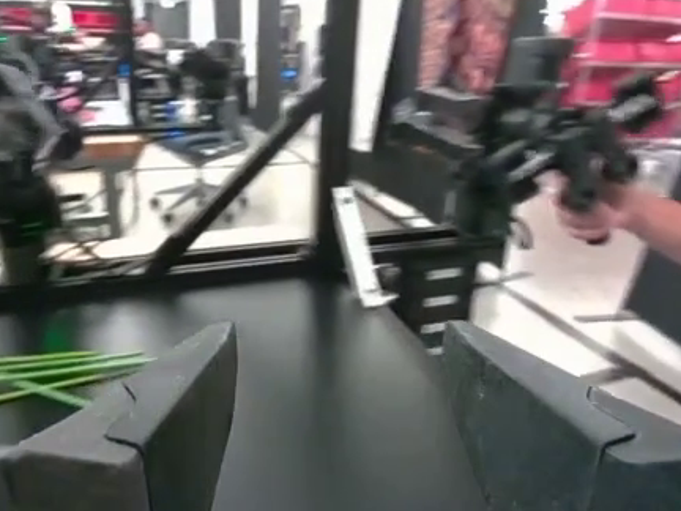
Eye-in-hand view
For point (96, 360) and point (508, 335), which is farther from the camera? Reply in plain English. Point (508, 335) is more distant.
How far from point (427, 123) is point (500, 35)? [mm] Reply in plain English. 2049 millimeters
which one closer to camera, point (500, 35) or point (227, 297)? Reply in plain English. It looks like point (227, 297) is nearer.
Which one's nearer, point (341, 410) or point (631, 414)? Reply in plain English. Closer: point (631, 414)
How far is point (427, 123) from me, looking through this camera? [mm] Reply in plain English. Depth: 855 millimeters.
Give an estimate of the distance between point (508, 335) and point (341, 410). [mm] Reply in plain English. That's roughly 2033 millimeters.
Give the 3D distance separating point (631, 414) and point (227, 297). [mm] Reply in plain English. 528 millimeters
